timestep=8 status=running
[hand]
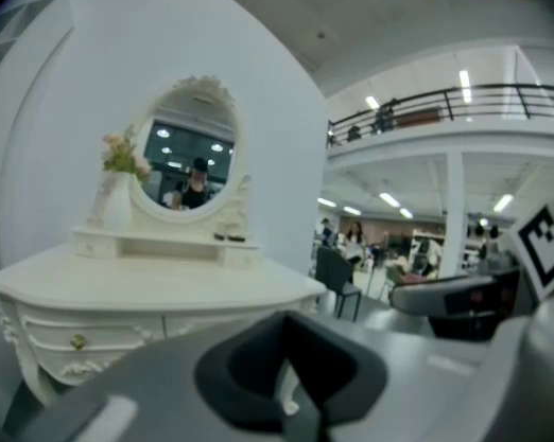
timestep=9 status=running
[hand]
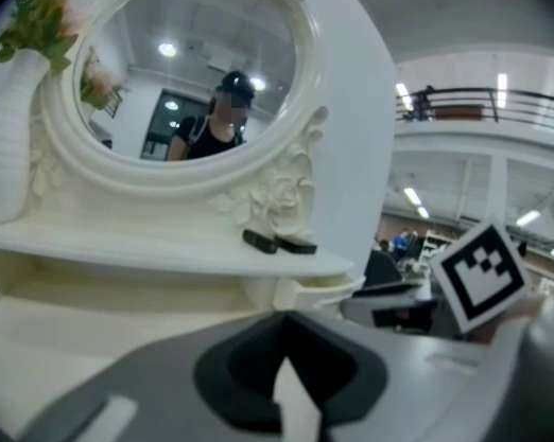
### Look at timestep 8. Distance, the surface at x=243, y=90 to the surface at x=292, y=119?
35.5 centimetres

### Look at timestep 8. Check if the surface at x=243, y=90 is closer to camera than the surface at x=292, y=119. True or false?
true

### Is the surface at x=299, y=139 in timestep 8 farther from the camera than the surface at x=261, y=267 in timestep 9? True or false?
true

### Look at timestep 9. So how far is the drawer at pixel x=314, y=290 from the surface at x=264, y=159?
22.4 centimetres

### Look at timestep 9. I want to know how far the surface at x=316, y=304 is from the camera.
17.9 centimetres

